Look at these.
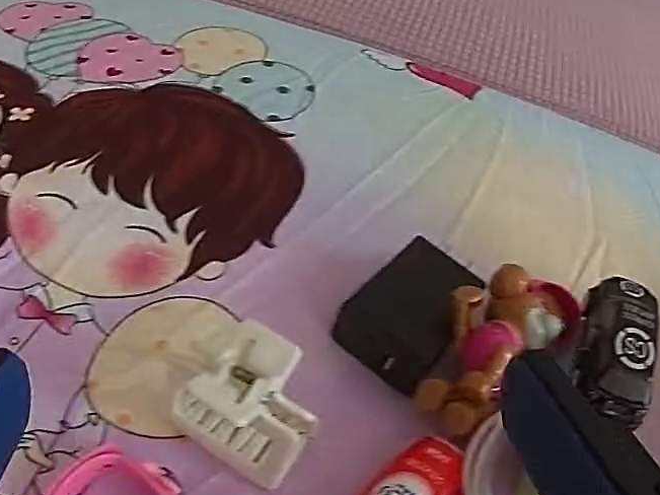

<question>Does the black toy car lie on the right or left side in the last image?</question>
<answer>Right.</answer>
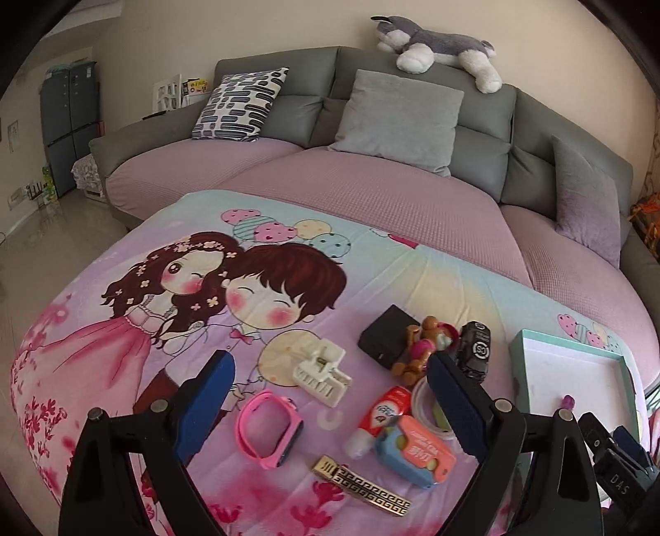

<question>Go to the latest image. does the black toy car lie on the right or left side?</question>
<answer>Right.</answer>
